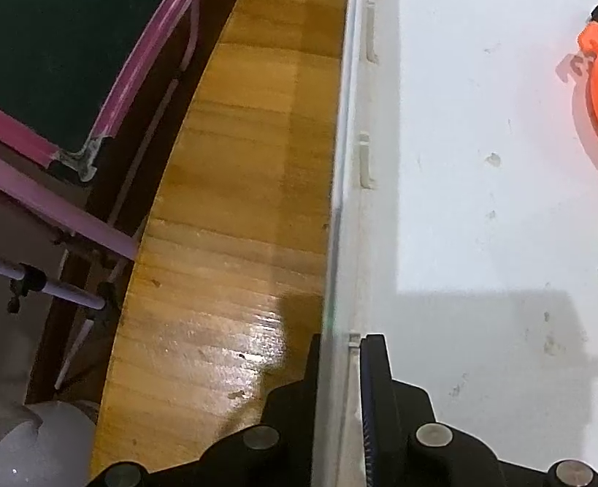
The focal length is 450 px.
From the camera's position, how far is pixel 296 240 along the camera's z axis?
0.545 ft

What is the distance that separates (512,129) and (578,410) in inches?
4.61

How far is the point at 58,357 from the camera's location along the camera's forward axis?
0.78 meters

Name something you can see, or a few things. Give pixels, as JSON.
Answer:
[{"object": "white plastic bin", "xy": [345, 155]}]

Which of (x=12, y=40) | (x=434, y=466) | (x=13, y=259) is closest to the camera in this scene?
(x=434, y=466)

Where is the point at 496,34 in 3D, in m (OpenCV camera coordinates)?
(0.092, -0.100, 0.181)

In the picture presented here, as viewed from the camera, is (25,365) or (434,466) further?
(25,365)

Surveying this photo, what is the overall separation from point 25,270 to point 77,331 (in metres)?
0.45

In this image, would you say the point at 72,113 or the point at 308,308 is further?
the point at 72,113

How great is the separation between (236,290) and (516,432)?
0.11m

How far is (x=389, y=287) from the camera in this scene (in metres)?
0.15

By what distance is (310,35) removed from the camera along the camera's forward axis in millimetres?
191

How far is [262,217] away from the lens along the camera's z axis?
0.556ft

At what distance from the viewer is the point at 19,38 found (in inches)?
10.22

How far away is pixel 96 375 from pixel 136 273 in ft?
2.44

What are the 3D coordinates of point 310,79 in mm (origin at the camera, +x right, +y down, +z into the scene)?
(4, -70, 184)

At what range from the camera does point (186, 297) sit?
16.4cm

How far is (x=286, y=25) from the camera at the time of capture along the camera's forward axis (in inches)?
7.62
